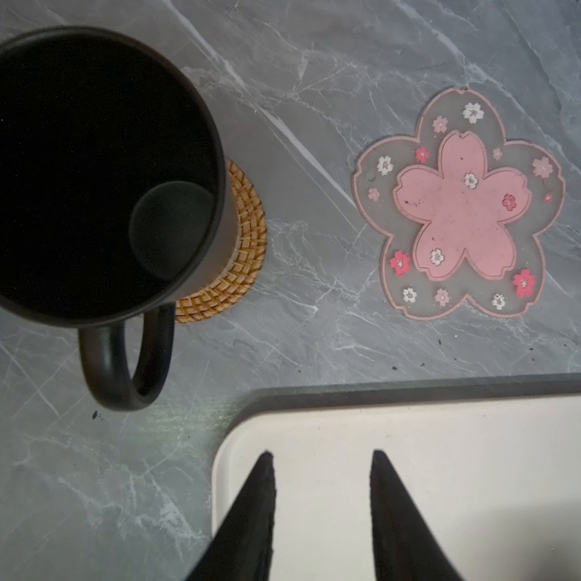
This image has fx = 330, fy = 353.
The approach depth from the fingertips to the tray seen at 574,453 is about 9.3 centimetres.
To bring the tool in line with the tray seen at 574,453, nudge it right.
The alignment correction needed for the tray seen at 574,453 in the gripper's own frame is 18.2 centimetres to the right and 11.6 centimetres down.
